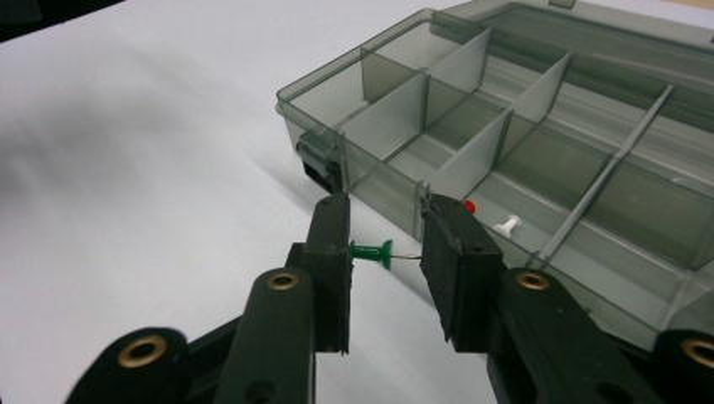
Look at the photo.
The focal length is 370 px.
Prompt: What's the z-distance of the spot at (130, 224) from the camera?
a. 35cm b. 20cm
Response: b

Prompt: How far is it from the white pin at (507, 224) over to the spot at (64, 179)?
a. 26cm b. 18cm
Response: a

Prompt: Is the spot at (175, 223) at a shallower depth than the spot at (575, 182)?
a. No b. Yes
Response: a

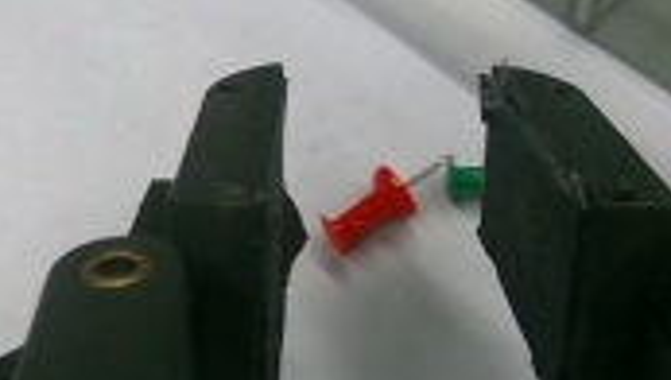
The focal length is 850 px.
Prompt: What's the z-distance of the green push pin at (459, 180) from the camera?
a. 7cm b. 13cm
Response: b

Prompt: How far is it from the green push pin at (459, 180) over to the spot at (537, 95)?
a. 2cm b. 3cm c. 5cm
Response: c

